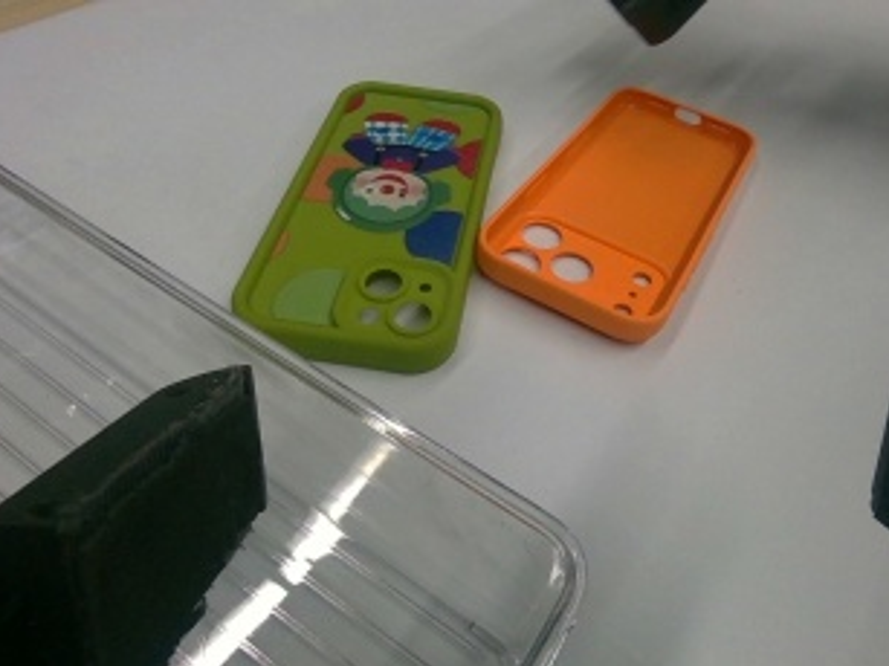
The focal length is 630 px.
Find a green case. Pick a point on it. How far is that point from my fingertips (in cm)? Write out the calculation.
Where the fingertips would meet: at (566, 389), depth ≈ 11.4 cm
Green case: at (372, 230), depth ≈ 23.4 cm
Forward = object depth − fingertip depth = 23.4 − 11.4 = 12.0 cm
Right of the fingertips ≈ -6.2 cm
Down from the fingertips ≈ -5.1 cm
Distance = √(forward² + right² + down²) = √(12.0² + (-6.2)² + (-5.1)²) = 14.4 cm
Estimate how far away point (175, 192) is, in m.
0.25
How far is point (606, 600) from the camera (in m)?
0.17
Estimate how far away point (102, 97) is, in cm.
28.7
